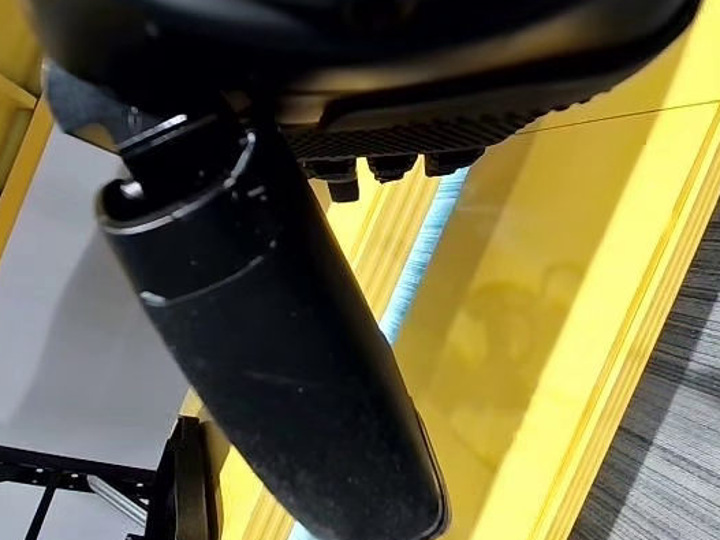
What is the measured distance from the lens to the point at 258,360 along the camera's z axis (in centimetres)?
7.2

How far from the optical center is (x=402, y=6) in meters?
0.050

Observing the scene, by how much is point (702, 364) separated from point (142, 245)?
0.772 meters

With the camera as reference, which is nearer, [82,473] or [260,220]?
[260,220]

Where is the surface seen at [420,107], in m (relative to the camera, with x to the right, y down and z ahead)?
(0.010, -0.027, 0.068)

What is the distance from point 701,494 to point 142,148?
2.517 ft

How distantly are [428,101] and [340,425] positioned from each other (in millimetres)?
61

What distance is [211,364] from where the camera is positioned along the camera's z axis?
0.071 metres

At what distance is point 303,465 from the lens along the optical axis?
8.3 cm

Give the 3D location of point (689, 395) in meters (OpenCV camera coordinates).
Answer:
(0.472, 0.181, 0.611)

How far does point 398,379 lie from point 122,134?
6.8 cm

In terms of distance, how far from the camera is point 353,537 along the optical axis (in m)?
0.094

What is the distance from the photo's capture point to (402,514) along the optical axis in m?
0.093

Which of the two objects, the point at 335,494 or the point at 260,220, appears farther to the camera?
the point at 335,494

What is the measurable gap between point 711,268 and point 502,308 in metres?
0.315

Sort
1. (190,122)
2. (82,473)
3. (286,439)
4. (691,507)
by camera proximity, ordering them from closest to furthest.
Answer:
(190,122) < (286,439) < (691,507) < (82,473)

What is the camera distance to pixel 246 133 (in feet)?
0.201

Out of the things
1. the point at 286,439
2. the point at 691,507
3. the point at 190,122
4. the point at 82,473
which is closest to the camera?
the point at 190,122

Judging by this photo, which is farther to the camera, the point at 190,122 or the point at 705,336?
the point at 705,336

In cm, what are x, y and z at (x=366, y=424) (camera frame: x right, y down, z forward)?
(0.1, 3.1, 8.2)

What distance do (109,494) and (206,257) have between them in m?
0.918

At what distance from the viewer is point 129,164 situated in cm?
6.0

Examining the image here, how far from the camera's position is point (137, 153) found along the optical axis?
59mm
